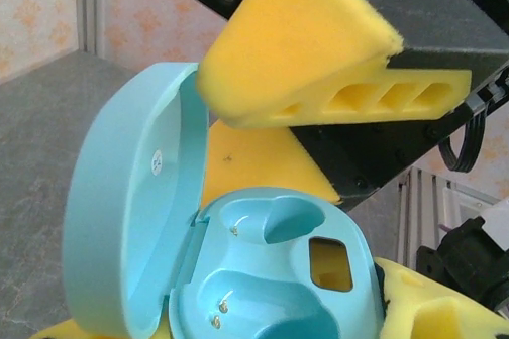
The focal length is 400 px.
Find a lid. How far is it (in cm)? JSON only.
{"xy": [126, 200], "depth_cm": 5.2}
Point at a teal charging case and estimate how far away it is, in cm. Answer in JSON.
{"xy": [227, 267], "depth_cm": 7.4}
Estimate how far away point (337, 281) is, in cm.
7.6
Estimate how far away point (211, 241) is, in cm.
8.1
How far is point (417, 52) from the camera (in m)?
0.07
